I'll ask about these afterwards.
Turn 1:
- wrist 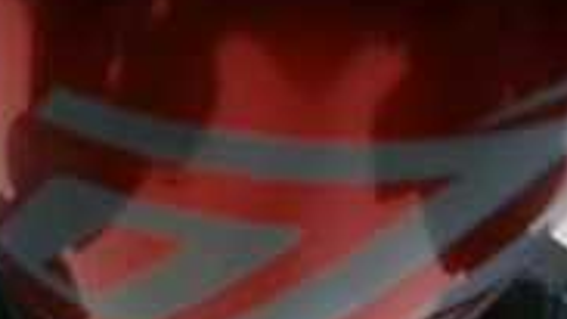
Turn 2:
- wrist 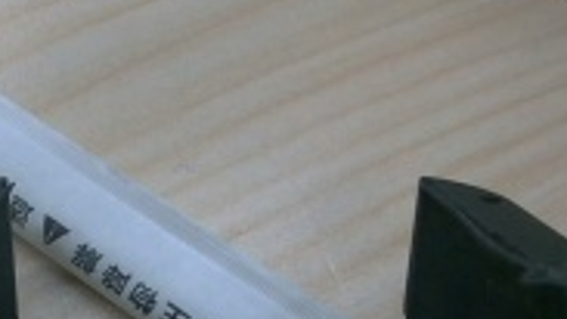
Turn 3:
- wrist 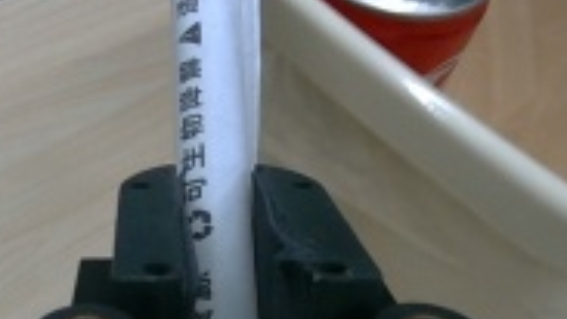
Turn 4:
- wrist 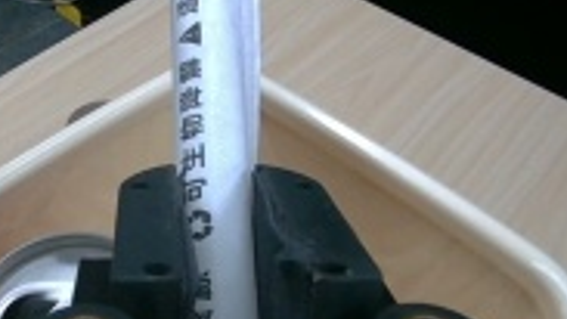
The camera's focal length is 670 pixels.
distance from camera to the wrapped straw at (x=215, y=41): 11.7 cm
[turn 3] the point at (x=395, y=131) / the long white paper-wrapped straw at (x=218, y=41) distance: 6.8 cm
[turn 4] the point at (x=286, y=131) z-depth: 24.7 cm
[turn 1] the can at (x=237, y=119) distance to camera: 4.1 cm
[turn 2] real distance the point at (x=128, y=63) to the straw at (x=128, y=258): 5.0 cm
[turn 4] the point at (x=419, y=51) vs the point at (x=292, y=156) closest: the point at (x=292, y=156)
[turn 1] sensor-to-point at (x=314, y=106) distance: 4.1 cm
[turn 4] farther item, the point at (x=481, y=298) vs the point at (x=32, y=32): the point at (x=32, y=32)
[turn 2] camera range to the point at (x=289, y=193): 13.3 cm
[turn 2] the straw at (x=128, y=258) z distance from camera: 10.7 cm
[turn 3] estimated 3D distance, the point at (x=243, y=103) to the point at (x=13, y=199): 22.4 cm
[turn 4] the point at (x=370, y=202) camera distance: 24.0 cm
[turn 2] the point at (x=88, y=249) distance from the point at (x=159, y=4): 6.5 cm
